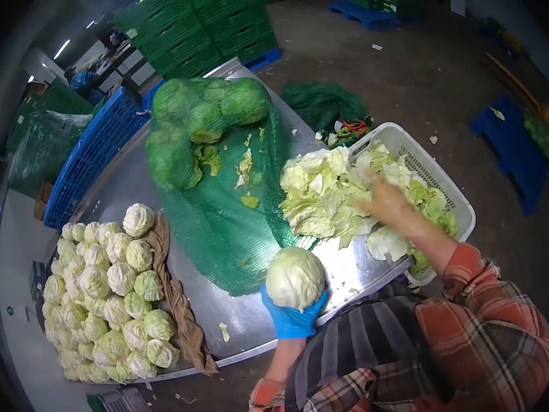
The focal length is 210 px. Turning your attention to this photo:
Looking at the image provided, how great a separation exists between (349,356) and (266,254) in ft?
1.22

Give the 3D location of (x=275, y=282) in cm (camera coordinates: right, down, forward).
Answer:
(0.2, 13.7, 36.0)

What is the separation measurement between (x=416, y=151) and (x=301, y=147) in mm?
545

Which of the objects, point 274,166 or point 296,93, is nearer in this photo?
point 274,166

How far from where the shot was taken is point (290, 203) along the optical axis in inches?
19.16

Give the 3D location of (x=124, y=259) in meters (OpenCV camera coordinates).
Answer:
(-0.556, 0.194, 0.614)

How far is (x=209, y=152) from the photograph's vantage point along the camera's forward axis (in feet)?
2.33

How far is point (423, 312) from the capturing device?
0.19 m

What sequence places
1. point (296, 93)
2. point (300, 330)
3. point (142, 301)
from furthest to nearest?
point (296, 93) → point (142, 301) → point (300, 330)

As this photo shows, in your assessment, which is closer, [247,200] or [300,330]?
[300,330]

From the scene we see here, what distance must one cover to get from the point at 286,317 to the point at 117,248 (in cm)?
65.3

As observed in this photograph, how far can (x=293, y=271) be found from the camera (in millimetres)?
352

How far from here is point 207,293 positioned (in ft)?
1.87

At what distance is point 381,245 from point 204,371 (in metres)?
0.60

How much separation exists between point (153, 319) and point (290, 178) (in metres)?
0.59

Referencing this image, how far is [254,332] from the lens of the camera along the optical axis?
0.50 meters

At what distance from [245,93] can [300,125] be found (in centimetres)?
20.7

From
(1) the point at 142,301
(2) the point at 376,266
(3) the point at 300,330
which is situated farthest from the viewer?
(1) the point at 142,301

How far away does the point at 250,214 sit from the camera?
0.59 metres

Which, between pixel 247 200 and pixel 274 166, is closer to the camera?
pixel 274 166

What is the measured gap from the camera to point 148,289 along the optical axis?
53.6 centimetres

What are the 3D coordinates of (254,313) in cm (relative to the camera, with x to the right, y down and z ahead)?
(-5.4, 29.3, 51.9)

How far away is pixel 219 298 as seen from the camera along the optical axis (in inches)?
21.79
